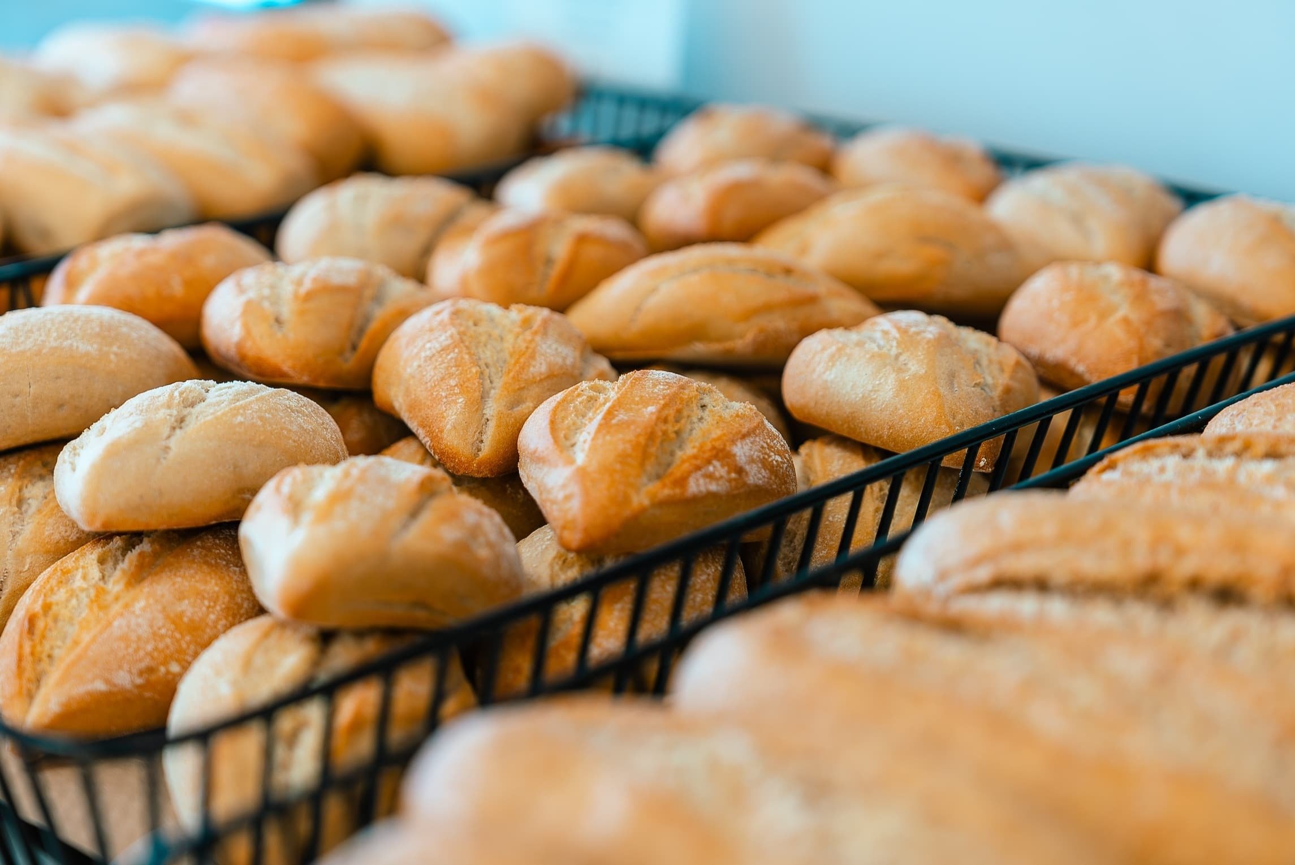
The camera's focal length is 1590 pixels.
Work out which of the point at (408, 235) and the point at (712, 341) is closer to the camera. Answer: the point at (712, 341)
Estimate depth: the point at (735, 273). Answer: 0.690 meters
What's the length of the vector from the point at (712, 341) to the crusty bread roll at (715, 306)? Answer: 0.015 meters
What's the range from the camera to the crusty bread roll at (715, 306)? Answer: 0.679 meters
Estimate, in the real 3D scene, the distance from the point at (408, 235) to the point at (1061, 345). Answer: 0.321 meters
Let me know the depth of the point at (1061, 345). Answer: 0.685 meters
